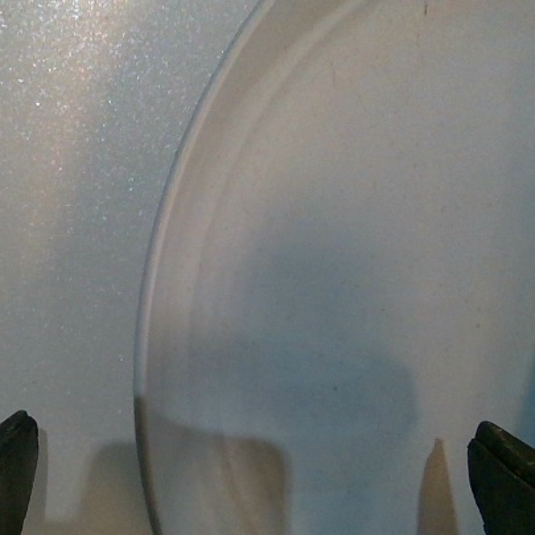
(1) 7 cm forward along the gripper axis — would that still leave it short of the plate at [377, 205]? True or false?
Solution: False.
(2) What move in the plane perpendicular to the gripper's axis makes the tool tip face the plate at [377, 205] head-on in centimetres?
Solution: 2.8 cm to the right; 3.6 cm up.
